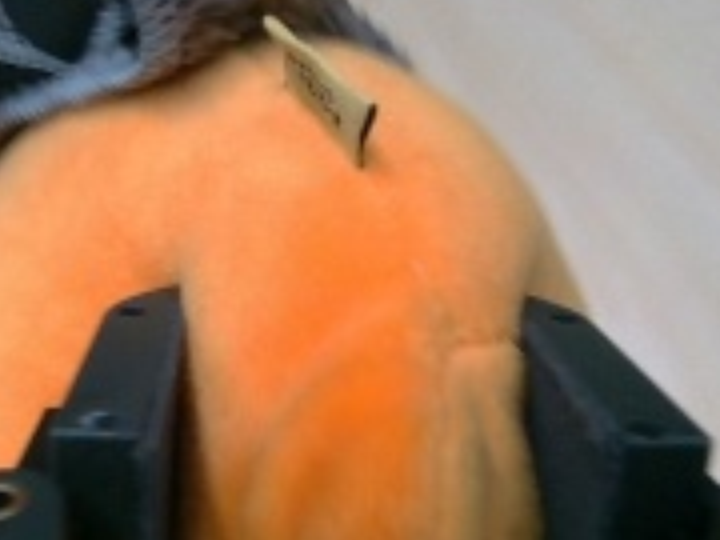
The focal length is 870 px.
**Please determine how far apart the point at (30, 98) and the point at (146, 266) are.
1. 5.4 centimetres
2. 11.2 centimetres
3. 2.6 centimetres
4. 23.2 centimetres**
1

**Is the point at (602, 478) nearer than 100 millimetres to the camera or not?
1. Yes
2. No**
1

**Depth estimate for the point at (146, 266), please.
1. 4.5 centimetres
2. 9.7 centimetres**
2

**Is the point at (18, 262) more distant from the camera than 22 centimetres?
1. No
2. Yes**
1

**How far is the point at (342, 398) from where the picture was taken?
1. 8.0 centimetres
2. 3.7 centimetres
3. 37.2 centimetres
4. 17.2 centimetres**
1

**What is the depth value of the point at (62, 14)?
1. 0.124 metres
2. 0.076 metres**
1

